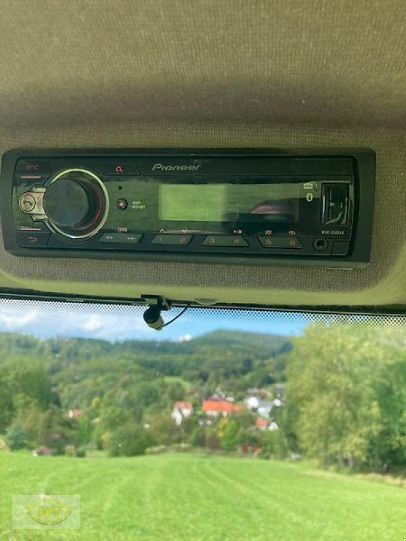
Prompt: Not the length, the width: how wide is the round knob at pixel (76, 203)?
[A] 3.6 centimetres
[B] 2.4 centimetres
Response: A

Prompt: Along whichever side is longest, how long is the pioneer logo text?
Response: 2.5 centimetres.

Prompt: Longest visible extent of the stereo display screen?
[A] 7.2 centimetres
[B] 3.6 centimetres
Response: A

Prompt: What's the depth to the round knob at pixel (76, 203)?
[A] 40.6 centimetres
[B] 72.5 centimetres
[C] 22.7 centimetres
[D] 12.7 centimetres
Response: A

